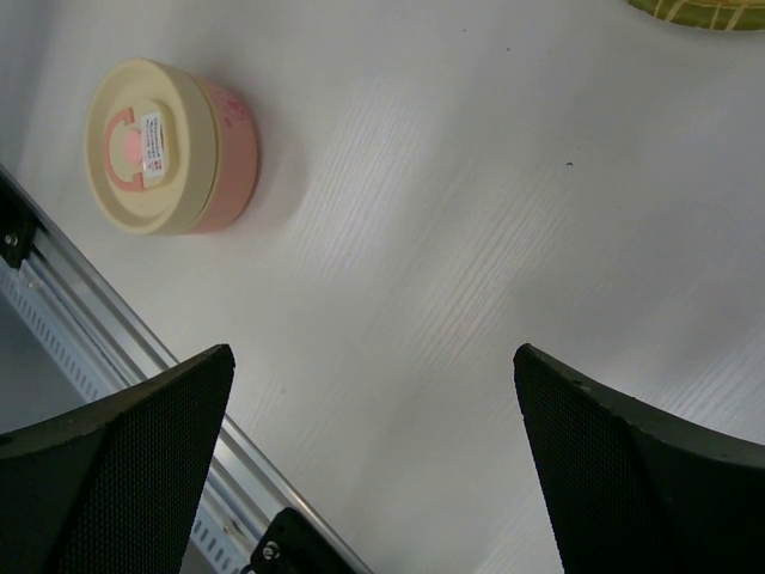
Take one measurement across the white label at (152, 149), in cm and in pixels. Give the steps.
Physical span ≈ 4.0 cm
Edges: (149, 114), (155, 176)
Apparent span = sqrt((155 - 149)^2 + (176 - 114)^2) = 62 px
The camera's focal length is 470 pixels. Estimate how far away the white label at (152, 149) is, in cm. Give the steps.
Depth = focal length * physical span / apparent span = 470 * 4.0 / 62 = 30.3 cm
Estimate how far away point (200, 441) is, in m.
0.124
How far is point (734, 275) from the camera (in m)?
0.212
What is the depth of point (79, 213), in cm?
46.5
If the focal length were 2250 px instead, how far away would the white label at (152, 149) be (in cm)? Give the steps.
Depth = focal length * physical span / apparent span = 2250 * 4.0 / 62 = 145.2 cm
